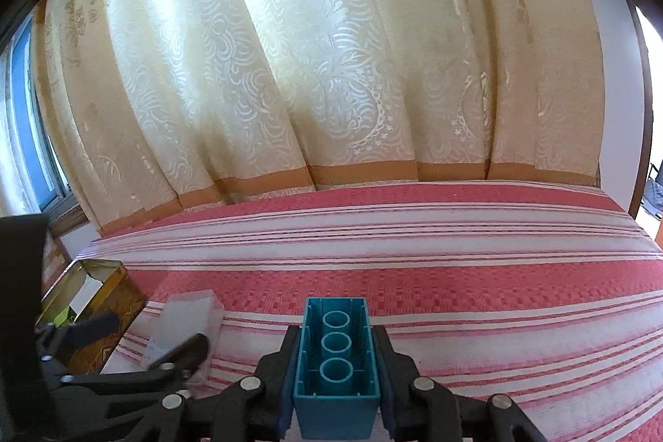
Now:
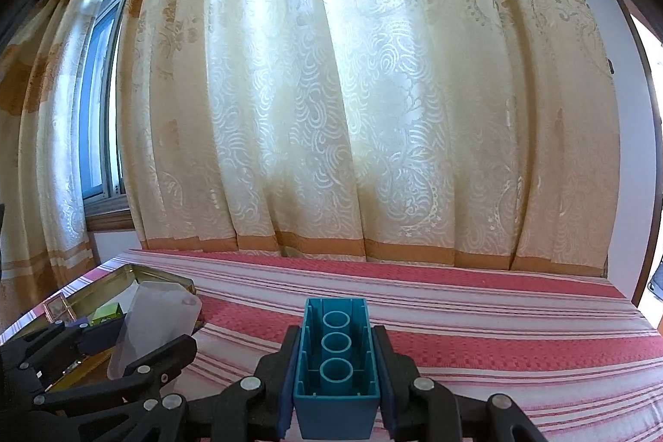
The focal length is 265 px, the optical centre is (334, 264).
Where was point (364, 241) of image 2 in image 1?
[309, 168]
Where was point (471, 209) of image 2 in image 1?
[427, 113]
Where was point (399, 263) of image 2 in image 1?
[353, 185]
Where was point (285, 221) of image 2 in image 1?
[223, 167]
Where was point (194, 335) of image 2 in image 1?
[137, 319]
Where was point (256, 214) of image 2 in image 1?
[188, 167]
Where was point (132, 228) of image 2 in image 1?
[87, 219]
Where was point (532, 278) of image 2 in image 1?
[515, 188]
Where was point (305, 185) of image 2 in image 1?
[230, 123]
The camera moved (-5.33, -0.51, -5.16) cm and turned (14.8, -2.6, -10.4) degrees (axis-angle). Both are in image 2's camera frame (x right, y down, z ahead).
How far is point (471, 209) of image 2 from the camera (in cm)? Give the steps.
Match in image 1: (427, 113)
Lens distortion: too large to triangulate
Depth by eye ≈ 37.2 cm
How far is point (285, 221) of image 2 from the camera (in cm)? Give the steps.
Match in image 1: (223, 167)
Lens distortion: too large to triangulate
Depth by eye ≈ 46.5 cm
